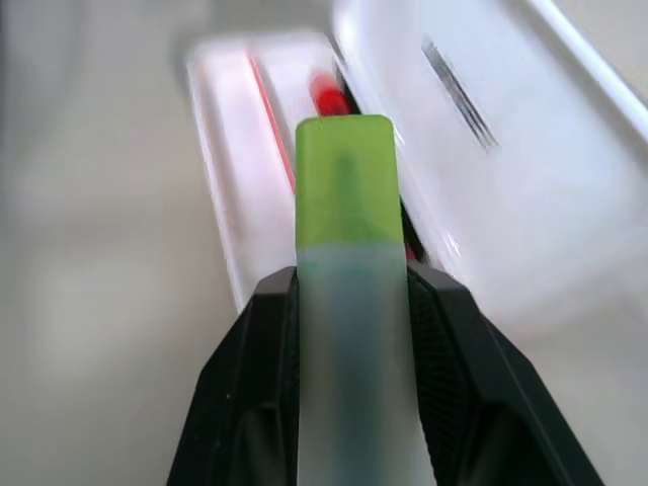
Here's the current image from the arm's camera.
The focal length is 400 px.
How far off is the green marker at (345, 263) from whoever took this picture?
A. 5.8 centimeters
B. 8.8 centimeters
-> B
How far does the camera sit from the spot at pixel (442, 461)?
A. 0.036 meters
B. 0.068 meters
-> B
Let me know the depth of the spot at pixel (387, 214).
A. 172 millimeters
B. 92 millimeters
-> B
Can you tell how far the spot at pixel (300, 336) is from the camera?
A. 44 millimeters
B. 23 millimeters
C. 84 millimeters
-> C
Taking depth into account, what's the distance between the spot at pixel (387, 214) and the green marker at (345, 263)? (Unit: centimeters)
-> 1.5 centimeters
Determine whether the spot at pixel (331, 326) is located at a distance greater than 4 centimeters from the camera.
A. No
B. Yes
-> B
